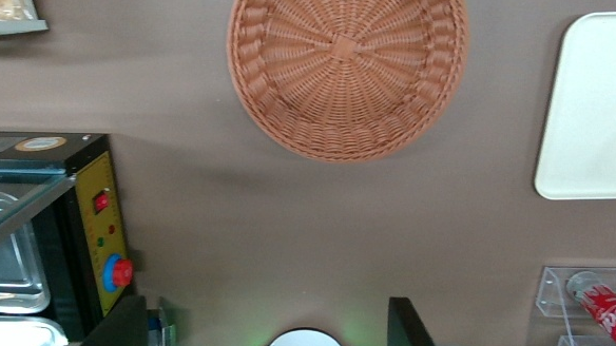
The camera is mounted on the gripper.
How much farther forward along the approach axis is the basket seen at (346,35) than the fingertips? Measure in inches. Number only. 16.0
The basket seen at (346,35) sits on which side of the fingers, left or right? right
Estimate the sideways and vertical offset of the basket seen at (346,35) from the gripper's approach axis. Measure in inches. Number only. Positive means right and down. 2.9, -6.6
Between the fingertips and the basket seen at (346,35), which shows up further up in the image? the basket seen at (346,35)
